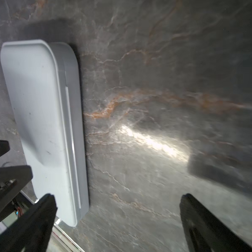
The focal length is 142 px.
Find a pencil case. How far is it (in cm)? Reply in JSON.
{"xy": [44, 109], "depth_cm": 12.7}
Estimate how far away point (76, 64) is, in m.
0.124
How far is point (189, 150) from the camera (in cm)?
10.2
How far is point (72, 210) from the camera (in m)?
0.160
